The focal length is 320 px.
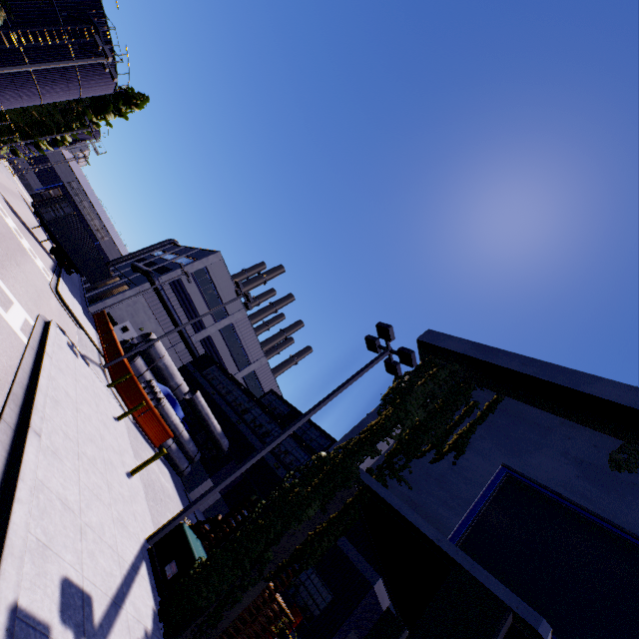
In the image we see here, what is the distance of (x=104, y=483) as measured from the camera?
8.05m

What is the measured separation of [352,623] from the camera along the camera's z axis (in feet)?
44.8

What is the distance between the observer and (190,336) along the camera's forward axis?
38.6 meters

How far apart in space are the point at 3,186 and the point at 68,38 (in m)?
14.2

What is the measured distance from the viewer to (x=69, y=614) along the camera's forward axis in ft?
13.7

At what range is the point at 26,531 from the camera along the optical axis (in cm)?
432

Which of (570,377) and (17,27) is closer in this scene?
(570,377)

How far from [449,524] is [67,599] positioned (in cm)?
694

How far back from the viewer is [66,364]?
11414 millimetres

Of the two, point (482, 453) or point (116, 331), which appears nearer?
point (482, 453)

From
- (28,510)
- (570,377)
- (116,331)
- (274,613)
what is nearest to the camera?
(28,510)

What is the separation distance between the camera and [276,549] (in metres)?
7.39

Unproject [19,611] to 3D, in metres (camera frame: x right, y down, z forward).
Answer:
(-3.29, 3.20, 3.51)

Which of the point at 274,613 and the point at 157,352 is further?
the point at 157,352

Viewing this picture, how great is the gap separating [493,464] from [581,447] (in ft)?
6.85

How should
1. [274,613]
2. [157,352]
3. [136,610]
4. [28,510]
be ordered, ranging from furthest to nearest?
[157,352], [274,613], [136,610], [28,510]

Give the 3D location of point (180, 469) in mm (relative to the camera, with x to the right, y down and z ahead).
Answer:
(-9543, 10295, 21891)

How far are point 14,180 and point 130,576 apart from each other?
5995 cm

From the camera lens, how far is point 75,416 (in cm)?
902

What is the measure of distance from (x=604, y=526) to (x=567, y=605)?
5.86ft

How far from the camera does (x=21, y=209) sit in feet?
104

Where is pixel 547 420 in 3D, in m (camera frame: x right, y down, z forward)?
(6.15, 2.73, 8.61)

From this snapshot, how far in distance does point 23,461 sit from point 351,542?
15.1 meters
